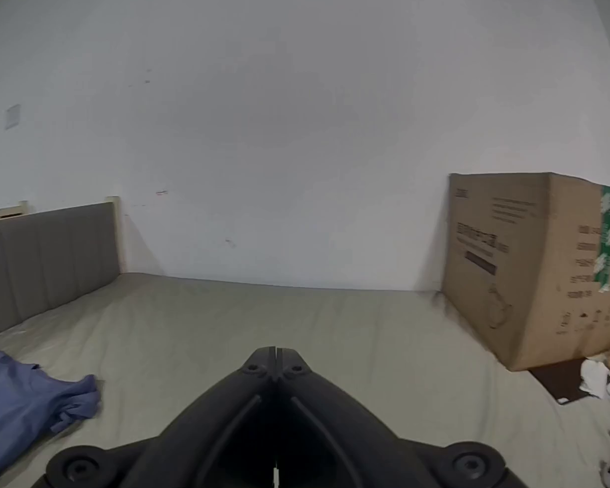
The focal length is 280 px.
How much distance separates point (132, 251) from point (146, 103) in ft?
2.418

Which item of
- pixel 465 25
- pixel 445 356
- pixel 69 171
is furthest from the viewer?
pixel 69 171

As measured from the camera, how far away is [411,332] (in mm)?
807

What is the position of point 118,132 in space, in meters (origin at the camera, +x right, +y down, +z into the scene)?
(-0.899, -0.545, 1.106)

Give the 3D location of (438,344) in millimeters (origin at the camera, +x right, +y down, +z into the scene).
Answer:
(386, 288, 731)

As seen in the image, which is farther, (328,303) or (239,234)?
(239,234)

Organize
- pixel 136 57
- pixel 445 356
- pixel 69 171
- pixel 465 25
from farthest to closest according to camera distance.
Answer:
pixel 69 171
pixel 136 57
pixel 465 25
pixel 445 356

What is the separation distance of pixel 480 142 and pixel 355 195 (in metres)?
0.614

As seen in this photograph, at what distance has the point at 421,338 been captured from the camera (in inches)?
30.43

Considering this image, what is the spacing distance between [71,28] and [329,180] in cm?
182.7

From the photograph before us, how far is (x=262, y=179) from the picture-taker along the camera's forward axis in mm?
1128

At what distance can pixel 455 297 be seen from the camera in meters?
1.008

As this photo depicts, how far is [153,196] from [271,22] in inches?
37.73

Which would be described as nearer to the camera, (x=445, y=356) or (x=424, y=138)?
(x=445, y=356)

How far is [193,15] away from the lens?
965mm

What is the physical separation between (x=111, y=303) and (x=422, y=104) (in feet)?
4.752

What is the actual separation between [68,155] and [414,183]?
1761 mm

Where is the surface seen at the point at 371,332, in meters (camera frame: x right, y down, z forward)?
(0.203, 0.263, 0.813)

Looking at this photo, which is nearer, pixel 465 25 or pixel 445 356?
pixel 445 356

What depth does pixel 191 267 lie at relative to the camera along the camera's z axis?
4.029ft

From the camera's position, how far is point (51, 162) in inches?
45.10

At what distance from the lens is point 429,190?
43.21 inches

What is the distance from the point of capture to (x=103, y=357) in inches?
21.91
